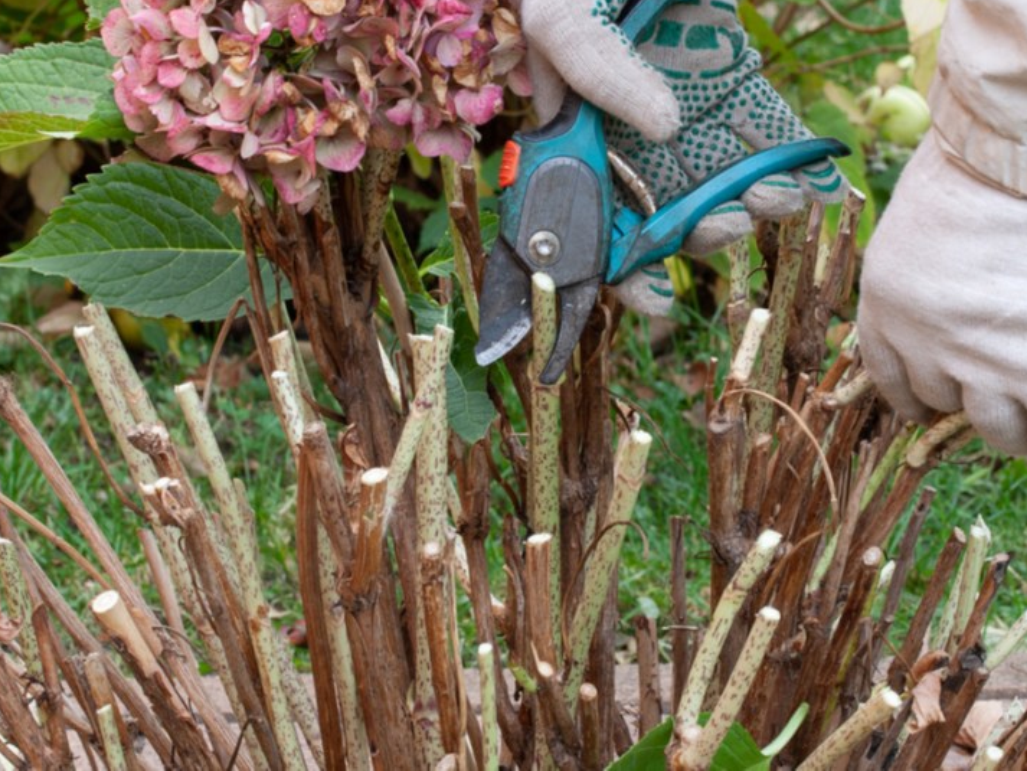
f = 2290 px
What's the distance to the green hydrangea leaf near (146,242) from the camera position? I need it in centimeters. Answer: Approx. 99.8 centimeters
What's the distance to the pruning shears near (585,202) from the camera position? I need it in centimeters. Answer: Approx. 101.0 centimeters
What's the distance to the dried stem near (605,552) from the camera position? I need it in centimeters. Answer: Approx. 100.2 centimeters
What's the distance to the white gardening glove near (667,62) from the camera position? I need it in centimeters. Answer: Approx. 106.8 centimeters
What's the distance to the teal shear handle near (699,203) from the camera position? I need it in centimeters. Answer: Approx. 103.5 centimeters
